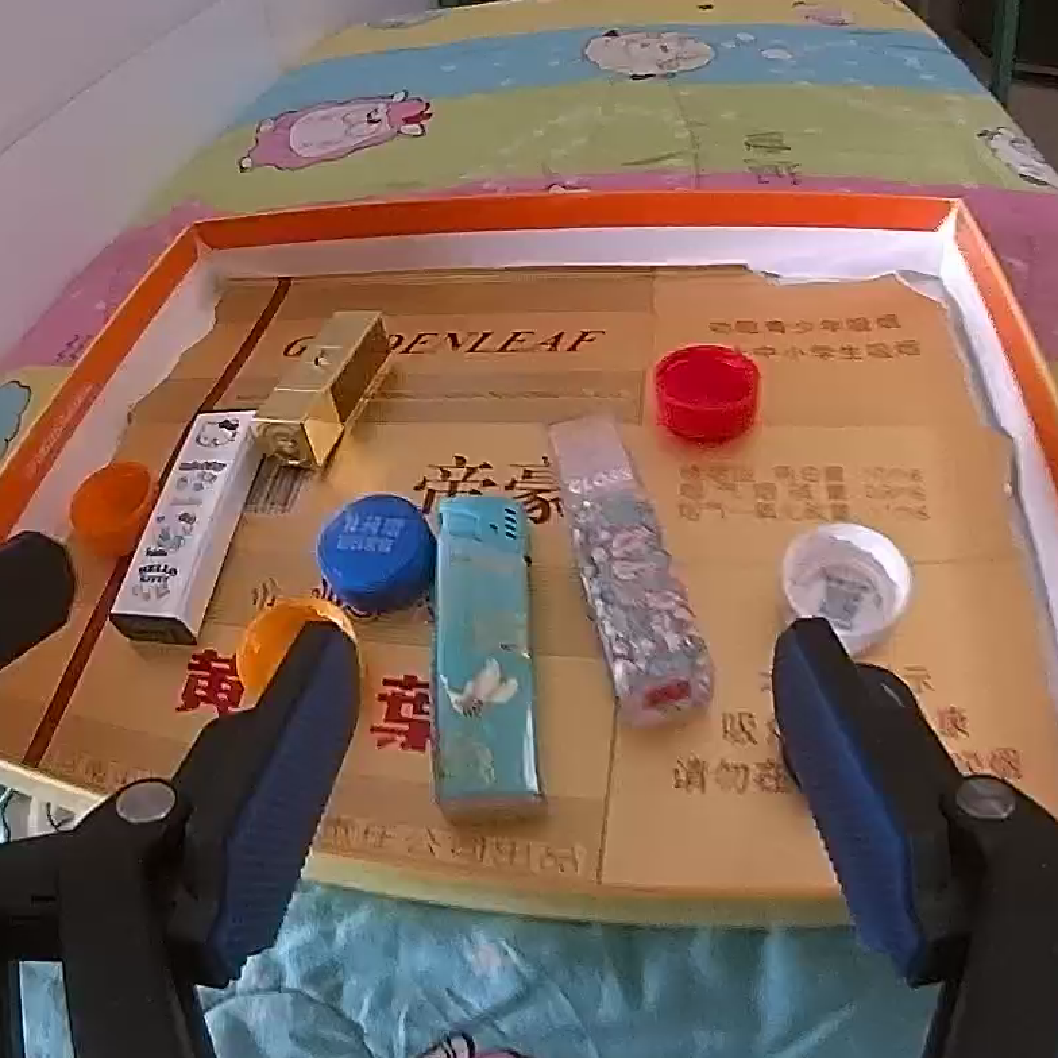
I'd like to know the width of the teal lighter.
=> Approximately 22 mm.
